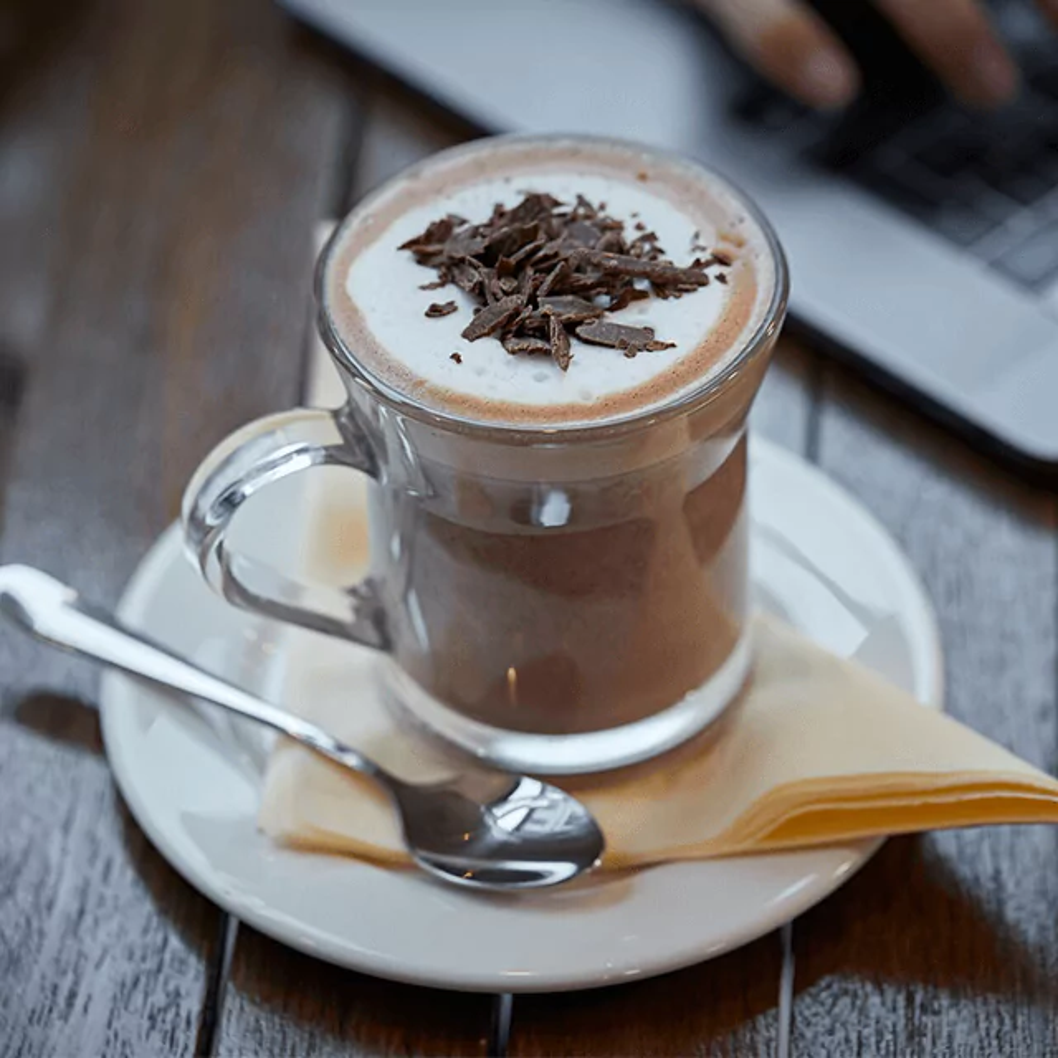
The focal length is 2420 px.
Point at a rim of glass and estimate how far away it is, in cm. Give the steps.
Pixel: (554, 428)
Opposite edges: (319, 329), (786, 303)
Size in the image = √((786 − 319)² + (329 − 303)²) = 468 px
Physical size ≈ 7.8 cm
Distance = focal length × physical size / size in the image = 2420 × 7.8 / 468 = 40.3 cm
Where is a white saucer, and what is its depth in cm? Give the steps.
Pixel: (526, 928)
Opposite edges: (156, 842), (936, 703)
Size in the image = √((936 − 156)² + (842 − 703)²) = 792 px
Physical size ≈ 14.1 cm
Distance = focal length × physical size / size in the image = 2420 × 14.1 / 792 = 43.1 cm
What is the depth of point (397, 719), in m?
0.461
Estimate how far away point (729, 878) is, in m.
0.425
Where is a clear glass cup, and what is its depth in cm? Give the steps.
Pixel: (521, 559)
Opposite edges: (184, 509), (744, 589)
Size in the image = √((744 − 184)² + (589 − 509)²) = 566 px
Physical size ≈ 10.0 cm
Distance = focal length × physical size / size in the image = 2420 × 10.0 / 566 = 42.8 cm
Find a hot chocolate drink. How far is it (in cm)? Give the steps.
Pixel: (557, 427)
Opposite edges: (538, 139), (582, 729)
Size in the image = √((582 − 538)² + (729 − 139)²) = 592 px
Physical size ≈ 10.3 cm
Distance = focal length × physical size / size in the image = 2420 × 10.3 / 592 = 42.1 cm
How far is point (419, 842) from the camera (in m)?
0.431
